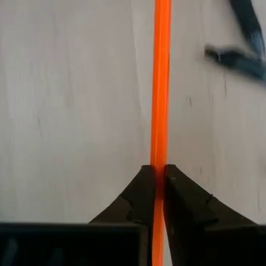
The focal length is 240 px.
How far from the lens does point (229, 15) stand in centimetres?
16.0

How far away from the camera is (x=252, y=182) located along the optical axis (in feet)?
0.524

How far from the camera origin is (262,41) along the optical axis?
6.14 inches

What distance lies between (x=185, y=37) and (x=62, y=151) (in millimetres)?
116

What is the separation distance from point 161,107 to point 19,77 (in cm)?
11.6

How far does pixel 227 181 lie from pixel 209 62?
3.19 inches

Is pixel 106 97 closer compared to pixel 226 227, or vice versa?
pixel 226 227

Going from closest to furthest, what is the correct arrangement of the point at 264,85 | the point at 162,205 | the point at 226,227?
the point at 226,227 → the point at 162,205 → the point at 264,85

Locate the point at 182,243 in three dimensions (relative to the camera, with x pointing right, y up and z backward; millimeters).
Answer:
(15, -33, -71)

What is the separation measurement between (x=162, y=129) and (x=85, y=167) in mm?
82

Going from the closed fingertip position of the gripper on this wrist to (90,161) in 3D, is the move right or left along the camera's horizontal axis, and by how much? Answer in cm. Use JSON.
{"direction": "left", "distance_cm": 4.1}

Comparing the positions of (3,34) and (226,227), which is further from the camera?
(3,34)

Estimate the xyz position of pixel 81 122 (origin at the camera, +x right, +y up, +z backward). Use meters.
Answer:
(-0.036, 0.007, -0.167)

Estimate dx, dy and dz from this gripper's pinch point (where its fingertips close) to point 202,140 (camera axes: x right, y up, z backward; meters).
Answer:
(0.035, 0.015, -0.053)

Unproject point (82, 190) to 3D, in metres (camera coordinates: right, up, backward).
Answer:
(-0.035, -0.040, -0.167)

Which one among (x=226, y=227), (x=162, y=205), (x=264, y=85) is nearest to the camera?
(x=226, y=227)

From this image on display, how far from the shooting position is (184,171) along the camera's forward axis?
163 millimetres

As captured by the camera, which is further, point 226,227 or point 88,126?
point 88,126

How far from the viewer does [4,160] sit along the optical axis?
170 millimetres

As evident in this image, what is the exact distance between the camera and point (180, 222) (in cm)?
7.2

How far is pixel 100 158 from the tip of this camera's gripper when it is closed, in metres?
0.066

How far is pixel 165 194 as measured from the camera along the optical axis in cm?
8.8

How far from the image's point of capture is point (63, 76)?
0.549 feet

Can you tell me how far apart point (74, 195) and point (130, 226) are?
0.142m

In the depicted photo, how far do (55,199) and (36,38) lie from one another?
114mm

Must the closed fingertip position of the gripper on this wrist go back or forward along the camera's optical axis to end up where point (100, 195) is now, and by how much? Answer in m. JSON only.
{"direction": "forward", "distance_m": 0.057}

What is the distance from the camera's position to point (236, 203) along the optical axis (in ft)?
0.527
